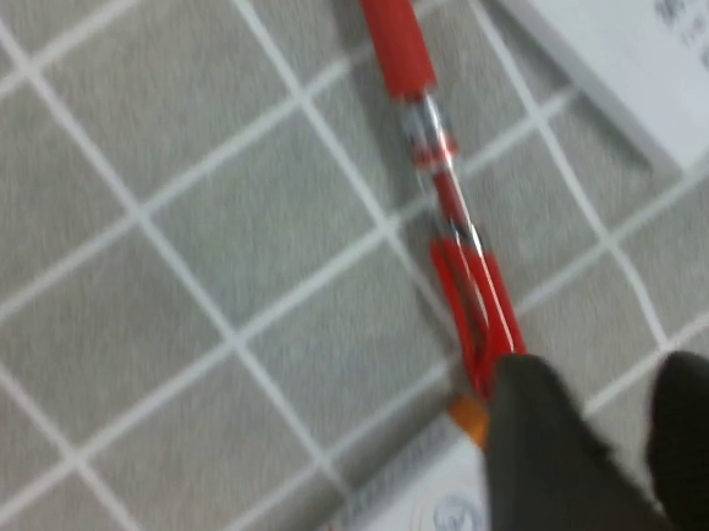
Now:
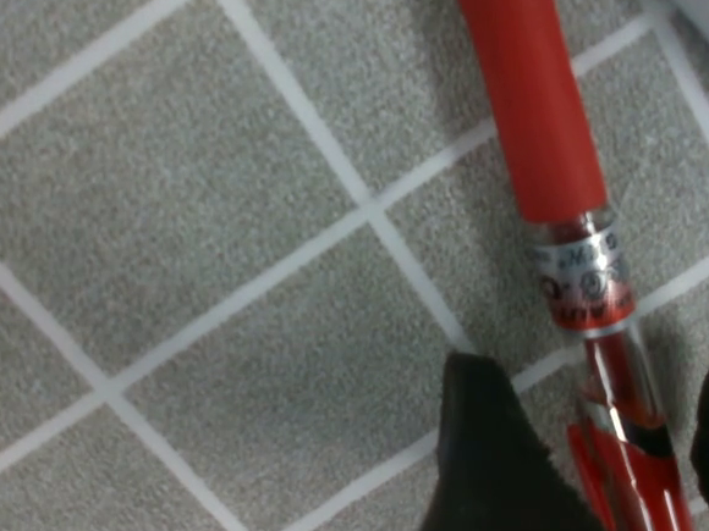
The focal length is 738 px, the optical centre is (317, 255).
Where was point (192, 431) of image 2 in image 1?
[191, 244]
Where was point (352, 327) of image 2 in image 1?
[292, 174]
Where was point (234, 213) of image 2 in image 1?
[218, 95]
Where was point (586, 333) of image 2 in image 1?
[431, 169]
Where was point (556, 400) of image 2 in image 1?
[423, 230]
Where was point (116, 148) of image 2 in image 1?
[147, 52]
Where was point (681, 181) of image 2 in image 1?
[486, 82]
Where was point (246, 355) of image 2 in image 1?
[225, 192]
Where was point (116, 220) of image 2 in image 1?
[145, 98]
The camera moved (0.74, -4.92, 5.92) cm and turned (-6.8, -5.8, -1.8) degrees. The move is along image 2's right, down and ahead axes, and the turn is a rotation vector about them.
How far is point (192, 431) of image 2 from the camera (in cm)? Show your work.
Same point in image 1: (191, 244)
Lens distortion: small
With the camera's turn undone = (191, 244) rotated by (6.8, 5.8, 1.8) degrees = (268, 154)
Disparity in y = 154 - 431 = -277 px
Pixels from centre = 154 - 255 = -101 px
Depth = (focal length * move down - pixels from centre * move ahead) / disparity = (738 * (-4.92) - (-101) * 5.92) / (-277) = (-3630.96 - (-597.92)) / (-277) = -3033.04 / (-277) = 10.9 cm
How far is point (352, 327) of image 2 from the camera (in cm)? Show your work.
Same point in image 1: (292, 174)
Lens distortion: small
With the camera's turn undone = (292, 174) rotated by (6.8, 5.8, 1.8) degrees = (371, 84)
Disparity in y = 84 - 327 = -243 px
Pixels from centre = 84 - 255 = -171 px
Depth = (focal length * move down - pixels from centre * move ahead) / disparity = (738 * (-4.92) - (-171) * 5.92) / (-243) = (-3630.96 - (-1012.32)) / (-243) = -2618.64 / (-243) = 10.8 cm
